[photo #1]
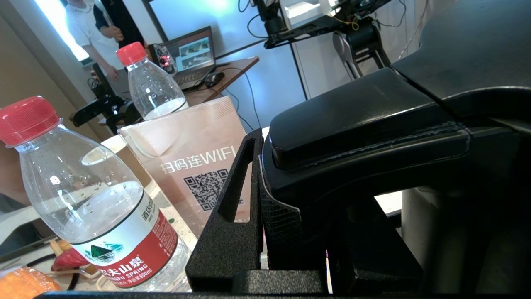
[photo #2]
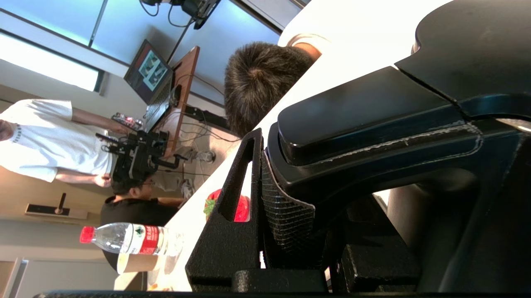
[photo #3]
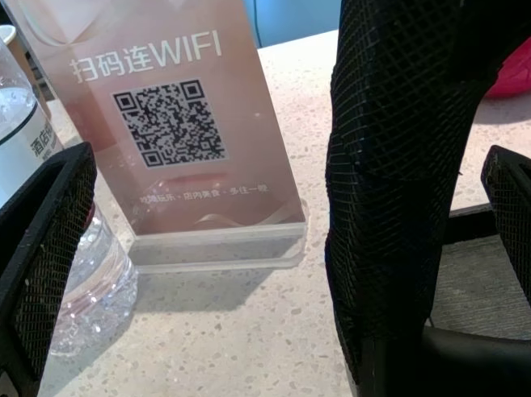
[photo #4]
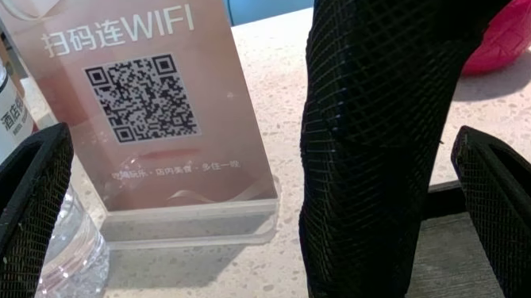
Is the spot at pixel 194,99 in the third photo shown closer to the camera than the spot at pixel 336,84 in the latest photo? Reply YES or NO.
NO.
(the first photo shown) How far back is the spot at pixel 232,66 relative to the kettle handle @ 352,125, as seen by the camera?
Roughly 112.7 cm.
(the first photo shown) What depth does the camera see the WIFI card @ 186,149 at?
Roughly 22.5 cm.
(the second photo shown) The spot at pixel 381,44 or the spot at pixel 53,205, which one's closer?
The spot at pixel 381,44.
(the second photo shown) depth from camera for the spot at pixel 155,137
Roughly 111.6 cm.
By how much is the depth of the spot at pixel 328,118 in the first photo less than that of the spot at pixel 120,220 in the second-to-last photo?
25.4 cm.
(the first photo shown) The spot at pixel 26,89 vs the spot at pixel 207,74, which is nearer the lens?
The spot at pixel 207,74.
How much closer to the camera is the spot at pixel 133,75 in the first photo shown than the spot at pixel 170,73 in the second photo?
98.0 cm.
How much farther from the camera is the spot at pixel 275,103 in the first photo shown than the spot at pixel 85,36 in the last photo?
146.9 cm.
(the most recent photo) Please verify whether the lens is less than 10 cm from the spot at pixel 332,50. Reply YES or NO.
YES.
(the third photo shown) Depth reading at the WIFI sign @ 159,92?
Roughly 23.5 cm.
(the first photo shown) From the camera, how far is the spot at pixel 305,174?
Roughly 7.1 cm.
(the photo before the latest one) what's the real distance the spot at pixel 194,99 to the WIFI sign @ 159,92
Roughly 1.7 cm.
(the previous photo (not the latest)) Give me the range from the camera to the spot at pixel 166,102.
Roughly 23.8 cm.
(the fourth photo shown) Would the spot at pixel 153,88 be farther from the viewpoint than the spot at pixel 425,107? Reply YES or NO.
YES.
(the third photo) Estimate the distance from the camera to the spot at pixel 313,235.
Roughly 27.9 cm.
